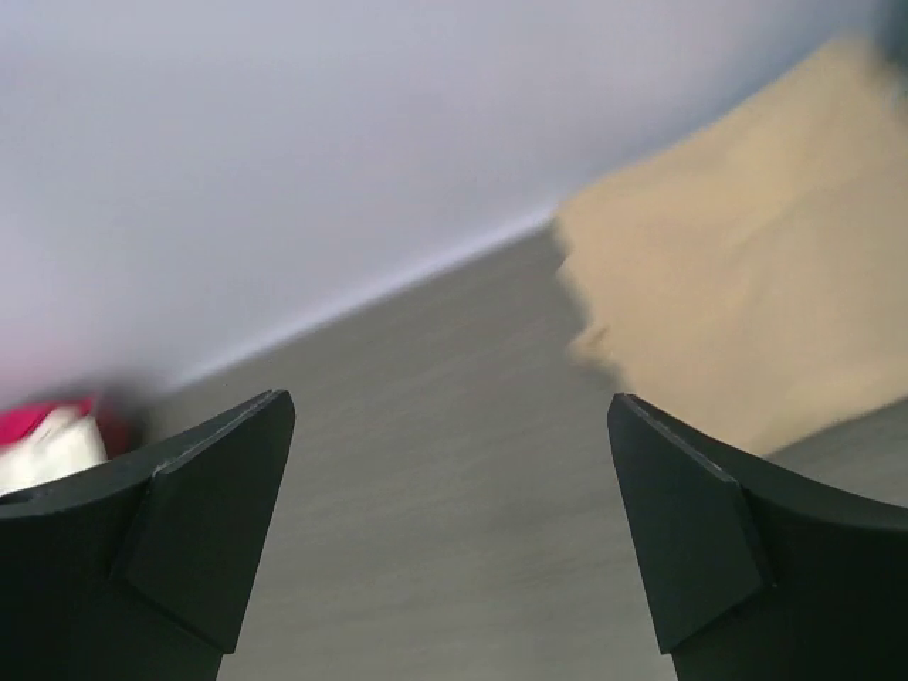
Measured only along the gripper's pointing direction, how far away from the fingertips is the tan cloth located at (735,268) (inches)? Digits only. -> 7.7
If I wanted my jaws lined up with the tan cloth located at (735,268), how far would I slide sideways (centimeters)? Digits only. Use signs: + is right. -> +19.1
